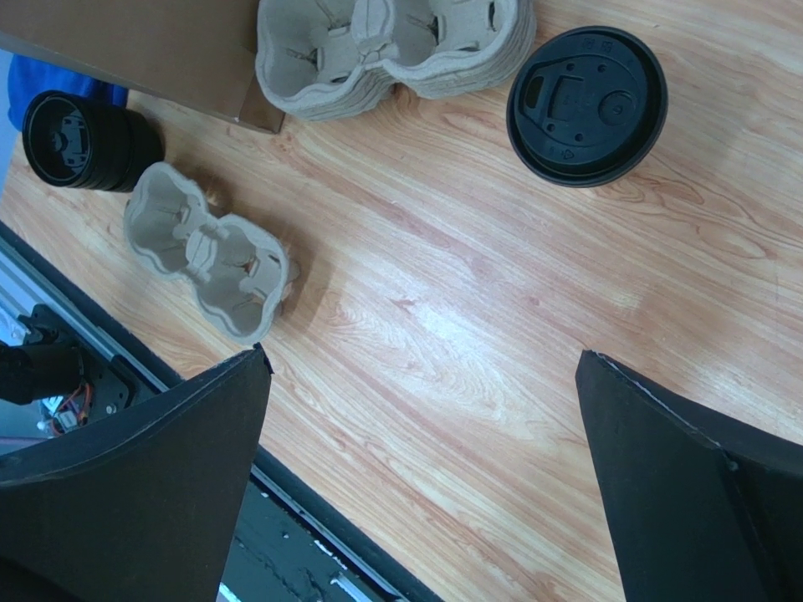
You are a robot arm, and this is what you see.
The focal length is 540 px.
### To center the gripper on the black lid at pixel 587,99, go left or right? Use a full sentence.
From the hand's current position, the black lid at pixel 587,99 is to the right.

### Tell me the distance from the viewpoint to the black lid at pixel 587,99. Give it in centimetres. Use a full sentence.
The distance from the camera to the black lid at pixel 587,99 is 29.3cm.

